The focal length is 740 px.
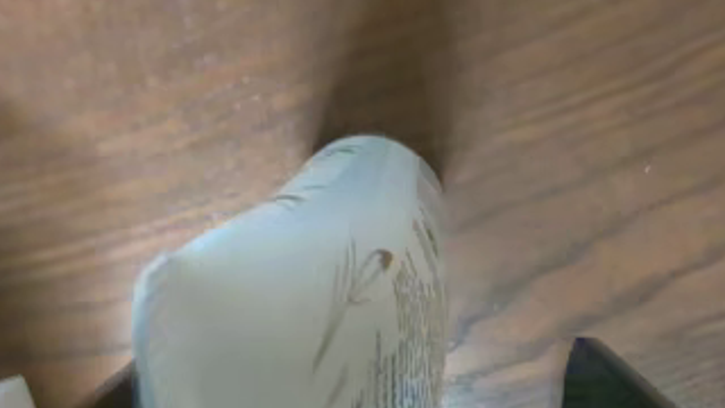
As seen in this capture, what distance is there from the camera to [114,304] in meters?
0.27

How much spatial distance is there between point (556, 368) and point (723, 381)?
0.192 ft

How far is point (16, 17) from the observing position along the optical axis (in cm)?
24.7

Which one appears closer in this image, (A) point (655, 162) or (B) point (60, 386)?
(A) point (655, 162)

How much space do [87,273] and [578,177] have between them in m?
0.17

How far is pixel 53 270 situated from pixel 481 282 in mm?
150

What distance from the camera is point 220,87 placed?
0.25 meters

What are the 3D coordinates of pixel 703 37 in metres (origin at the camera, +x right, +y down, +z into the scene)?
(0.113, -0.055, 0.236)

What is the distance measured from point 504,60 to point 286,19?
7.4 centimetres

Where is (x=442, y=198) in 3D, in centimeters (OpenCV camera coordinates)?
(2.7, -0.2, 24.9)

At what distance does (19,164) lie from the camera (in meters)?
0.26

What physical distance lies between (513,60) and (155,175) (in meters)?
0.13

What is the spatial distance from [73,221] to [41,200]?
1.3 centimetres

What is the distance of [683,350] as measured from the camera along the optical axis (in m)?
0.26

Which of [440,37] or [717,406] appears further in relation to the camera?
[717,406]

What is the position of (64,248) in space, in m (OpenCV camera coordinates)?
(-0.104, 0.015, 0.262)

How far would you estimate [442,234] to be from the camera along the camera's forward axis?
9.85 inches

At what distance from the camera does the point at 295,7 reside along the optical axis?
241mm

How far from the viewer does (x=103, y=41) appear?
24.7cm

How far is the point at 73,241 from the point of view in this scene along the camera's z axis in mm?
262

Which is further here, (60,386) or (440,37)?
(60,386)
